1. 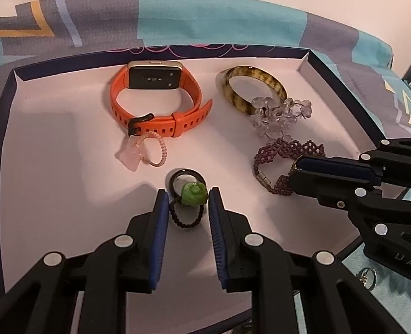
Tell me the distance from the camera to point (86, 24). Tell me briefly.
The range from the camera to point (86, 24) is 19.7 cm.
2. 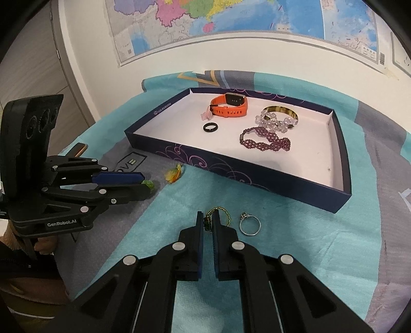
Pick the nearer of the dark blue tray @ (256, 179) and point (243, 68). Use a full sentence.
For the dark blue tray @ (256, 179) versus point (243, 68), closer to the camera is the dark blue tray @ (256, 179).
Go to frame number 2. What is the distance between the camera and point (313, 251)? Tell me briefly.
The depth of point (313, 251) is 9.8 cm.
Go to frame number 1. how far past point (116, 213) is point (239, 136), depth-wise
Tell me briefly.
Relative to point (116, 213), point (239, 136) is further back by 5.0 cm.
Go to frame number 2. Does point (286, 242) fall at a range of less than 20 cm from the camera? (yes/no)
yes
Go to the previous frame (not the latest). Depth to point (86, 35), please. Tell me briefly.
The distance between the lens and point (86, 35) is 20.8 cm.
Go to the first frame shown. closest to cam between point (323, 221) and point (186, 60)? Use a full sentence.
The nearer to the camera, of point (323, 221) and point (186, 60), is point (323, 221).
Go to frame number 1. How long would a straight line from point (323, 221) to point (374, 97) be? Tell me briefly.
Point (323, 221) and point (374, 97) sit about 24.7 cm from each other.
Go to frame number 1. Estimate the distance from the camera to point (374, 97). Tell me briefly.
The depth of point (374, 97) is 27.4 cm.
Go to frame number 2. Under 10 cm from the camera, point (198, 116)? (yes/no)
no
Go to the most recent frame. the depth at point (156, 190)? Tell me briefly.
Looking through the camera, point (156, 190) is about 17.0 cm away.
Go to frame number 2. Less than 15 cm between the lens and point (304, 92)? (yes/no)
no
